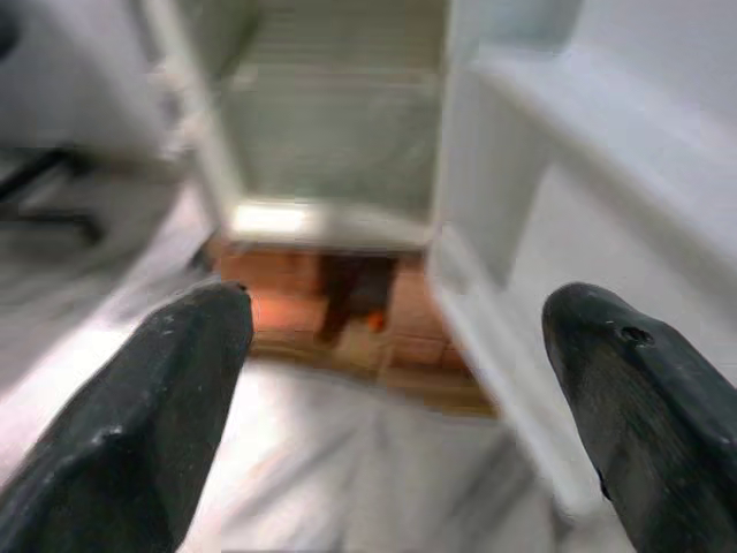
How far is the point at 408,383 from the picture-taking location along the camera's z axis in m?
0.878

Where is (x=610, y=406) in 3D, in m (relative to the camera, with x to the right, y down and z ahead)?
(0.038, 0.021, 0.075)

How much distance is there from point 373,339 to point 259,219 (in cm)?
31.5

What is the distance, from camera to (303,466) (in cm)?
79.1

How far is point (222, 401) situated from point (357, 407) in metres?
0.802

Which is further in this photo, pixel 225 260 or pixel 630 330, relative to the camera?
pixel 225 260

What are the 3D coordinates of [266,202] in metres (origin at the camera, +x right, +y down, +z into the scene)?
(-0.192, -0.133, 0.853)

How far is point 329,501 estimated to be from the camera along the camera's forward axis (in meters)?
0.757

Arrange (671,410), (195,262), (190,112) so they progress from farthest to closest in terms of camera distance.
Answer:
(195,262) → (190,112) → (671,410)

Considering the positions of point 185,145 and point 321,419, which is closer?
point 185,145

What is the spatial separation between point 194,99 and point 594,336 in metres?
0.666

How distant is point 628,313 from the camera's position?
0.080 meters

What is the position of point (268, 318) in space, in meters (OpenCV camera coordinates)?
(-0.196, 0.081, 0.892)

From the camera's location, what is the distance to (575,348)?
8.8 cm

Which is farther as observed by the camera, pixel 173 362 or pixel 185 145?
pixel 185 145

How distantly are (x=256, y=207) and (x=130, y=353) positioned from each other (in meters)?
0.799

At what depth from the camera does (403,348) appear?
0.864 m

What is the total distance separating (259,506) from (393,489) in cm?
21.7

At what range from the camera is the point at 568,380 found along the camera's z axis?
9.2cm

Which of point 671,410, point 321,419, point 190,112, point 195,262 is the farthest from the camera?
point 195,262

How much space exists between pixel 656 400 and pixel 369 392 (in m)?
0.834

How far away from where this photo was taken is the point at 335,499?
2.496ft

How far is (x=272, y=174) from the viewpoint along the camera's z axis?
848 mm
